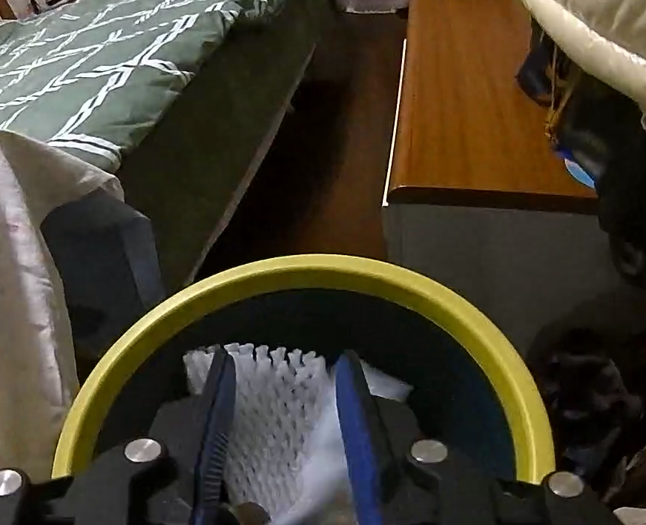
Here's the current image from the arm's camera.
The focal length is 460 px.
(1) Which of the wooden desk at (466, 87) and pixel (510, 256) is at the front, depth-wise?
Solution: Pixel (510, 256).
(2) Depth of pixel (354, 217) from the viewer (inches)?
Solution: 52.8 inches.
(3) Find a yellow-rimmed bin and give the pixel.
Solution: (311, 269)
